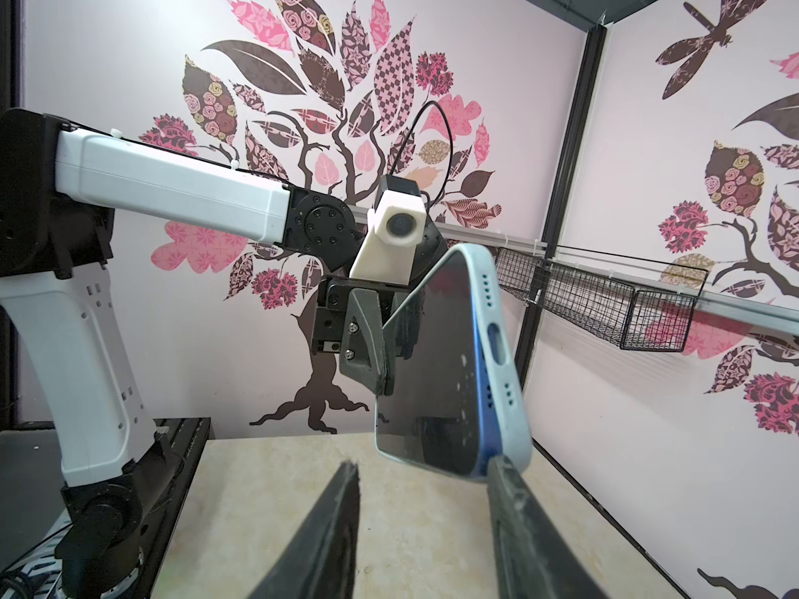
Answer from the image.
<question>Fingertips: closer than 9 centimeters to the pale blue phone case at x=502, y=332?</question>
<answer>Yes</answer>
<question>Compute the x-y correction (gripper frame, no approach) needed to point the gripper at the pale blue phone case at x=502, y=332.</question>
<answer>Right by 2.6 centimeters and up by 2.9 centimeters</answer>
